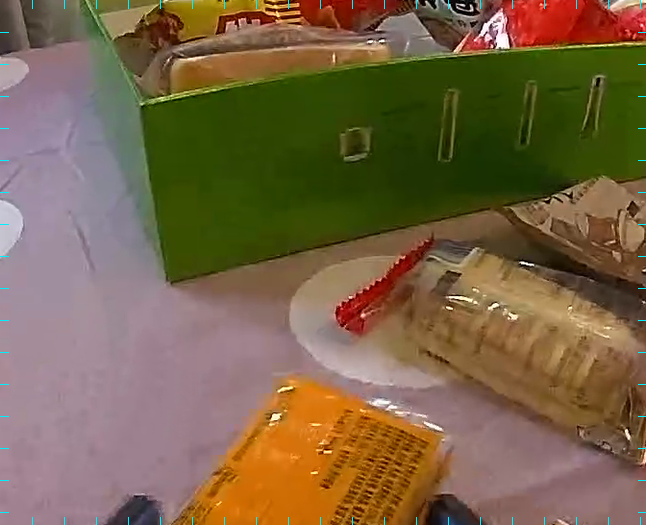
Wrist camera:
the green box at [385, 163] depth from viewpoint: 10in
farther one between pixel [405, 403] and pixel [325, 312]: pixel [325, 312]
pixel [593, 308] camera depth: 8in
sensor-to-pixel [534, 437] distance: 8in
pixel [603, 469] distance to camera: 7in
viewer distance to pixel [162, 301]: 9in
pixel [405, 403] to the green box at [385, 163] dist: 4in
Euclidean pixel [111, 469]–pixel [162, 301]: 3in
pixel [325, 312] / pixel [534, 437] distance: 3in
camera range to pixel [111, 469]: 7in
